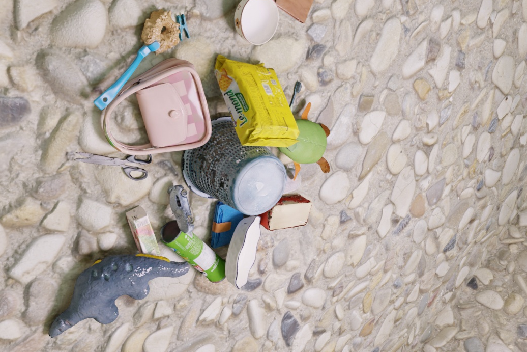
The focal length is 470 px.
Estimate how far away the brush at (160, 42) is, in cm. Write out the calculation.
Edges: (93, 101), (185, 23)
Real size across the view ≈ 24.9 cm
Apparent size = sqrt((185 - 93)^2 + (101 - 23)^2) = 121 px
Depth = focal length * real size / apparent size = 470 * 24.9 / 121 = 96.7 cm
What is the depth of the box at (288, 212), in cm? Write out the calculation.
Edges: (259, 215), (311, 207)
Real size across the view ≈ 15.5 cm
Apparent size = sqrt((311 - 259)^2 + (215 - 207)^2) = 53 px
Depth = focal length * real size / apparent size = 470 * 15.5 / 53 = 137.5 cm
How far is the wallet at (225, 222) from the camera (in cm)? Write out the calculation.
Edges: (231, 207), (211, 247)
Real size across the view ≈ 12.3 cm
Apparent size = sqrt((231 - 211)^2 + (247 - 207)^2) = 45 px
Depth = focal length * real size / apparent size = 470 * 12.3 / 45 = 128.5 cm
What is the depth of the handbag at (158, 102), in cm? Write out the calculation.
Edges: (102, 119), (210, 119)
Real size across the view ≈ 23.7 cm
Apparent size = 210 - 102 = 108 px
Depth = focal length * real size / apparent size = 470 * 23.7 / 108 = 103.1 cm
